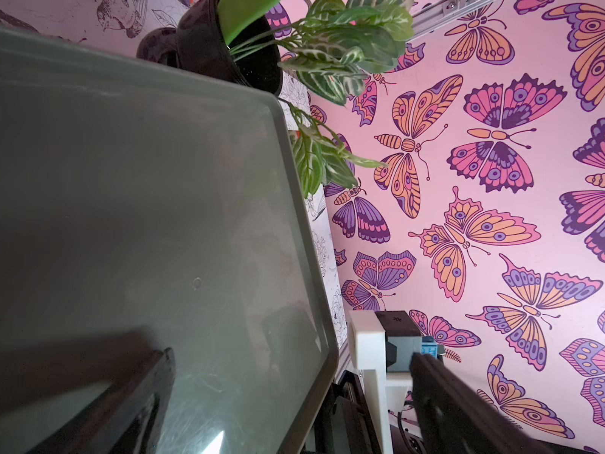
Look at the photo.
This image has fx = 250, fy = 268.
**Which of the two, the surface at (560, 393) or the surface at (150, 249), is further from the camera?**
surface at (560, 393)

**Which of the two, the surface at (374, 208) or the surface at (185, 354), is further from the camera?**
surface at (374, 208)

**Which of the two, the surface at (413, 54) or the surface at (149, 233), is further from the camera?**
surface at (413, 54)

